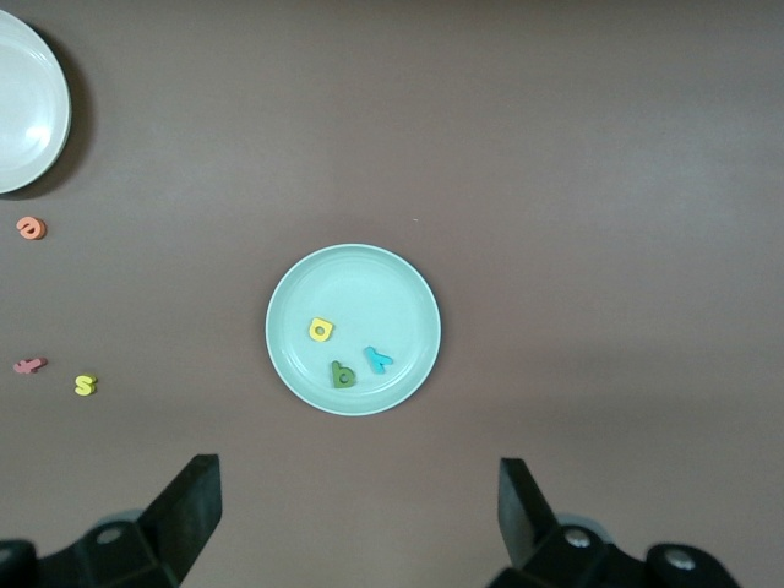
[request] what in-plane offset gets the end effector aligned with the round pale mint-green plate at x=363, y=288 in the wrist cam view
[mm]
[reply] 23mm to the left and 23mm up
[request] What advance is still needed to bring the fingertips level with the round pale mint-green plate (mm)?
[reply] 395mm
